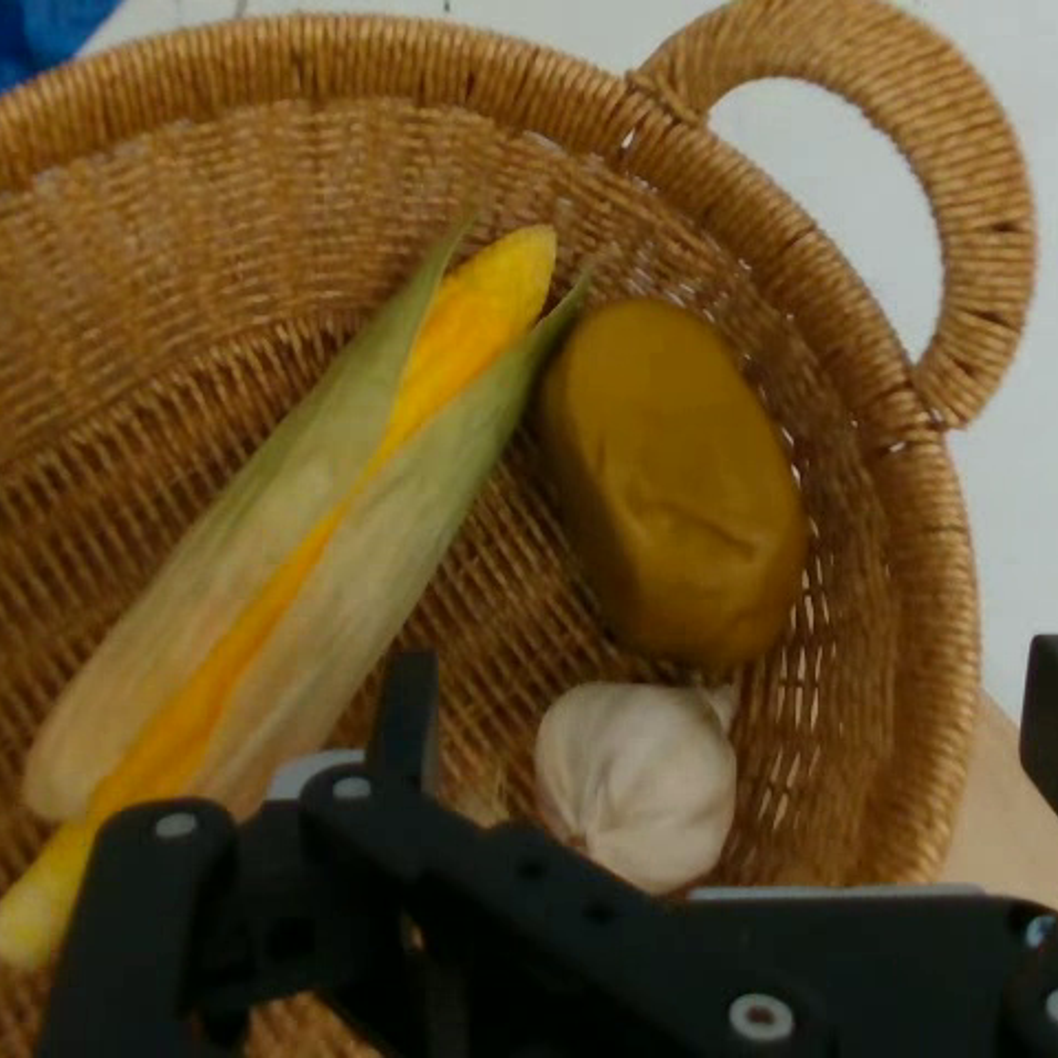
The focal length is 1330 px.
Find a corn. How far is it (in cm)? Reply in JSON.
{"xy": [232, 666], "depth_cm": 28.2}
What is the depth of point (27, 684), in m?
0.331
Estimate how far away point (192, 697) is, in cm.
28.0
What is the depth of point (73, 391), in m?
0.350
